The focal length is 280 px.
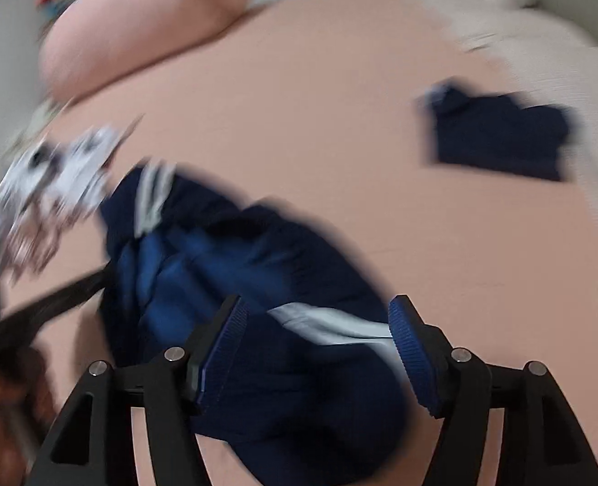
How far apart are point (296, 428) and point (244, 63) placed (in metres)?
0.570

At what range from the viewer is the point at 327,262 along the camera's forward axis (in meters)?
0.197

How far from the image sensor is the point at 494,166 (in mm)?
219

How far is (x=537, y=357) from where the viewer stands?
13.3 centimetres

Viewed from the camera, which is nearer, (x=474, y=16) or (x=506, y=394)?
(x=506, y=394)

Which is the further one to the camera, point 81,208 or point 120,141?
point 120,141

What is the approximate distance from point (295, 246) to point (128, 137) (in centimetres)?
41.8

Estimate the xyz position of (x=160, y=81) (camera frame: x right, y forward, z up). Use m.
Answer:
(-0.341, 0.529, 0.380)

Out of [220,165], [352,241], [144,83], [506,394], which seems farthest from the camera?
[144,83]

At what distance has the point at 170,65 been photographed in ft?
1.931

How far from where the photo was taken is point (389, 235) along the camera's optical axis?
0.701 ft

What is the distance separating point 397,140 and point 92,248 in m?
0.383

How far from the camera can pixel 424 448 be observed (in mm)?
128

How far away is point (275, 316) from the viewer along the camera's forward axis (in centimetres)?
18.0

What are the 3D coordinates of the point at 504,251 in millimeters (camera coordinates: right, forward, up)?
(166, 182, -9)

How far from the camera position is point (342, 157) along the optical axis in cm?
26.8

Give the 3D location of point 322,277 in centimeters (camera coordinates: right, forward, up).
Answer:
(1.6, 19.2, -2.4)

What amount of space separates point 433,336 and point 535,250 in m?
0.181

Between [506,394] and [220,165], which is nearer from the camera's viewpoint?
[506,394]

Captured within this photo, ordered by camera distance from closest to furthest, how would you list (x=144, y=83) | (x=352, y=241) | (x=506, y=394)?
(x=506, y=394), (x=352, y=241), (x=144, y=83)

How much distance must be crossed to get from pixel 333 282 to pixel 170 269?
13.1 centimetres

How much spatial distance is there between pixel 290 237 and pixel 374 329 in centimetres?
8.8

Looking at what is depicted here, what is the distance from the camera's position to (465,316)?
6.57 inches
